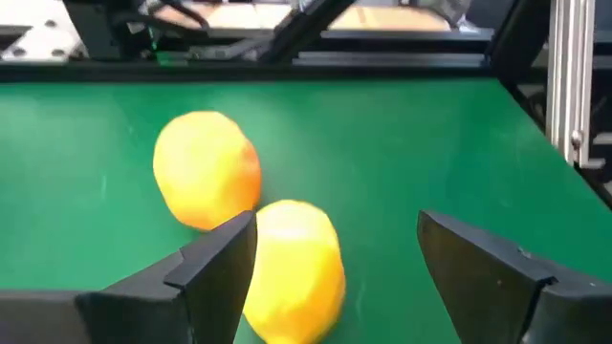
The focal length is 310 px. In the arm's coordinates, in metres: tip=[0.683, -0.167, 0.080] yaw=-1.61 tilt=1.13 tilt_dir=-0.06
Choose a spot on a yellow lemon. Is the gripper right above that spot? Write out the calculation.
Yellow lemon: at (297, 272)
Spot straight below the gripper: (330, 261)
Error right in the picture: about -0.013 m
Error up in the picture: about -0.006 m
Picture right, in the arm's axes = (cos(yaw), sin(yaw)) = (cos(-1.61), sin(-1.61)) = (-0.039, -0.999)
Picture up, in the arm's axes = (-sin(yaw), cos(yaw)) = (0.999, -0.039)
Move = error right * picture right + error up * picture up = -0.013 * (-0.039, -0.999) + (-0.006) * (0.999, -0.039) = (-0.005, 0.013) m
Target = tip + move = (0.683, -0.167) + (-0.005, 0.013) = (0.678, -0.154) m
Distance to move = sqrt((-0.005)^2 + 0.013^2) = 0.014 m
Lined up (within 0.02 m)? 0.014 < 0.02, so yes
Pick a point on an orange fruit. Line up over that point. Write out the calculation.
Orange fruit: at (206, 181)
Spot straight below the gripper: (330, 261)
Error right in the picture: about -0.059 m
Error up in the picture: about 0.040 m
Picture right, in the arm's axes = (cos(yaw), sin(yaw)) = (cos(-1.61), sin(-1.61)) = (-0.039, -0.999)
Picture up, in the arm's axes = (-sin(yaw), cos(yaw)) = (0.999, -0.039)
Move = error right * picture right + error up * picture up = -0.059 * (-0.039, -0.999) + 0.040 * (0.999, -0.039) = (0.042, 0.057) m
Target = tip + move = (0.683, -0.167) + (0.042, 0.057) = (0.725, -0.110) m
Distance to move = sqrt(0.042^2 + 0.057^2) = 0.071 m
Already lined up (within 0.02 m)? 0.071 >= 0.02, so no
